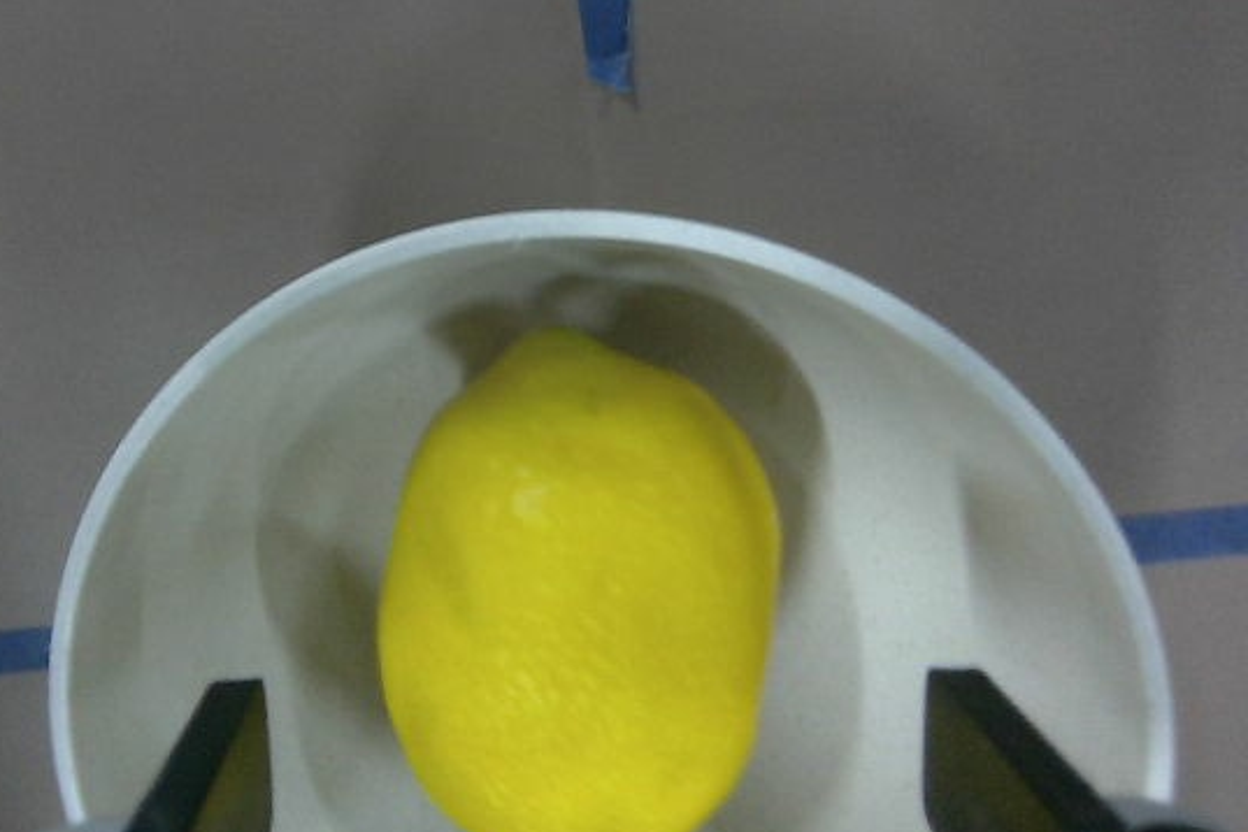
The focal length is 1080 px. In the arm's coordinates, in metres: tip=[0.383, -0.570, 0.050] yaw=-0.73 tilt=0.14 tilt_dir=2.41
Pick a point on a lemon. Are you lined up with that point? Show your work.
Lemon: pixel (577, 603)
Spot straight below the gripper: (588, 698)
Gap right in the picture ≈ -0.001 m
Gap up in the picture ≈ 0.018 m
Picture right, in the arm's axes = (cos(yaw), sin(yaw)) = (cos(-0.73), sin(-0.73)) = (0.745, -0.667)
Picture up, in the arm's axes = (-sin(yaw), cos(yaw)) = (0.667, 0.745)
Move = gap right × picture right + gap up × picture up = -0.001 × (0.745, -0.667) + 0.018 × (0.667, 0.745) = (0.011, 0.014) m
Target = tip + move = (0.383, -0.570) + (0.011, 0.014) = (0.394, -0.556) m
Length of the move = √(0.011² + 0.014²) = 0.018 m
Lined up (within 0.02 m)? 0.018 < 0.02, so yes
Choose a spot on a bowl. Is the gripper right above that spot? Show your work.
Bowl: pixel (228, 428)
Spot straight below the gripper: (588, 698)
Gap right in the picture ≈ -0.054 m
Gap up in the picture ≈ 0.041 m
Picture right, in the arm's axes = (cos(yaw), sin(yaw)) = (cos(-0.73), sin(-0.73)) = (0.745, -0.667)
Picture up, in the arm's axes = (-sin(yaw), cos(yaw)) = (0.667, 0.745)
Move = gap right × picture right + gap up × picture up = -0.054 × (0.745, -0.667) + 0.041 × (0.667, 0.745) = (-0.013, 0.067) m
Target = tip + move = (0.383, -0.570) + (-0.013, 0.067) = (0.370, -0.503) m
Length of the move = √((-0.013)² + 0.067²) = 0.068 m
Lined up (within 0.02 m)? 0.068 ≥ 0.02, so no
